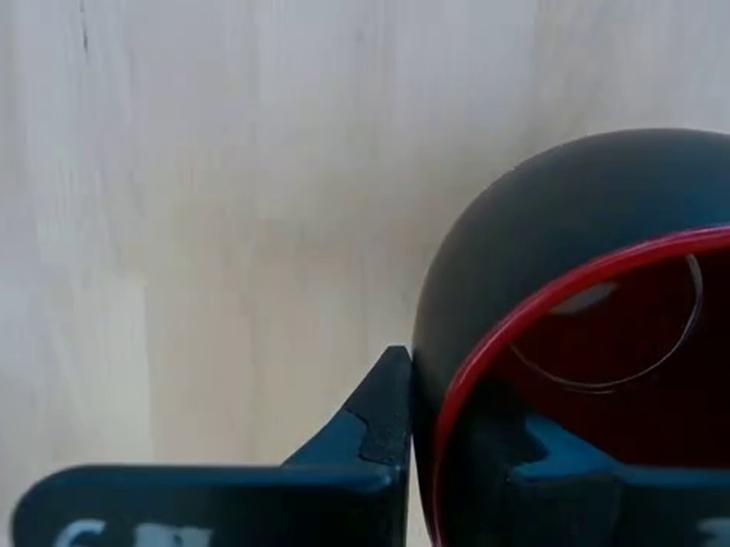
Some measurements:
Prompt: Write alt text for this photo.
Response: A gripper with one finger inside a dark, red-lined cup and the other outside it, over a pale wooden surface.

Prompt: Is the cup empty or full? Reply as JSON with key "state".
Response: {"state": "empty"}

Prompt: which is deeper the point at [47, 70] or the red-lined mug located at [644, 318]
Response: The point at [47, 70].

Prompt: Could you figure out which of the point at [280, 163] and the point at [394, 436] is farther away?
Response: The point at [280, 163].

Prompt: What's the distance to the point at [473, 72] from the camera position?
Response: Around 0.171 m.

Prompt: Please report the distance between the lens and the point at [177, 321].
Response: Around 0.205 m.

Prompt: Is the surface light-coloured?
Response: Yes, it's pale wood.

